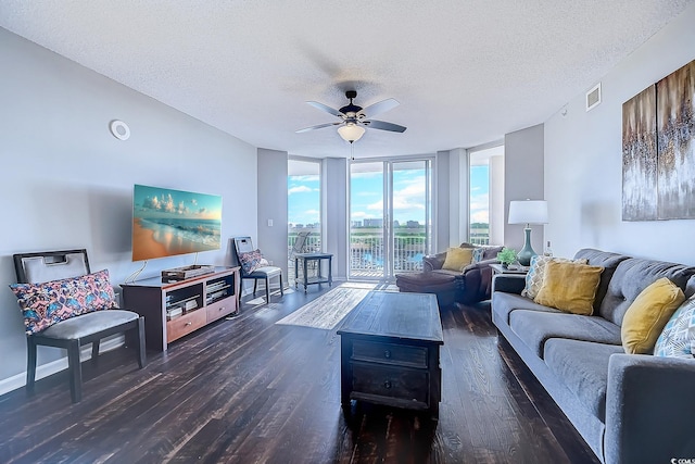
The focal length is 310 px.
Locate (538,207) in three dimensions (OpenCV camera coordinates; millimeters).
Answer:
(2130, -279, 3436)

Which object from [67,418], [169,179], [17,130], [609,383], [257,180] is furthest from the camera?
[257,180]

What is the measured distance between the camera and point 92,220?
106 inches

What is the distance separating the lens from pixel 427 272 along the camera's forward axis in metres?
4.69

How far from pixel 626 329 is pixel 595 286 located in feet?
2.75

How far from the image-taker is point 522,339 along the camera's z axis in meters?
2.14

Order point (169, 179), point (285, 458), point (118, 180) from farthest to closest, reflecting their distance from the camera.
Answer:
point (169, 179) → point (118, 180) → point (285, 458)

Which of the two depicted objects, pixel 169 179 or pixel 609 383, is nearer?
pixel 609 383

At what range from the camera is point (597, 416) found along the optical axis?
1295mm

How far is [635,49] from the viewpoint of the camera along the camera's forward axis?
92.4 inches

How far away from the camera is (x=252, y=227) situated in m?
5.18

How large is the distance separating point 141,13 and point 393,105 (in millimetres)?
1881

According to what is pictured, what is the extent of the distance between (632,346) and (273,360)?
2360 mm

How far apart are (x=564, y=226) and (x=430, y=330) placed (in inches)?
110

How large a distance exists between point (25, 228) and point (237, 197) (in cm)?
266

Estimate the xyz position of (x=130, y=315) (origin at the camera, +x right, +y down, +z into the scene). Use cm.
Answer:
(-170, 66, 241)

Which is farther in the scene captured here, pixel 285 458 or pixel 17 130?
pixel 17 130

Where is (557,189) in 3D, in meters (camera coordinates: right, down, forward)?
(2.61, -0.53, 3.82)

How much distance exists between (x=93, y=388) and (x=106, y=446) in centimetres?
80

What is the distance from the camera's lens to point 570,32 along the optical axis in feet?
6.92

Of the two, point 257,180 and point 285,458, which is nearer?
point 285,458

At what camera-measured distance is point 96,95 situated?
2.68 m

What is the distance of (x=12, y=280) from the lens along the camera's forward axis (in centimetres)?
216
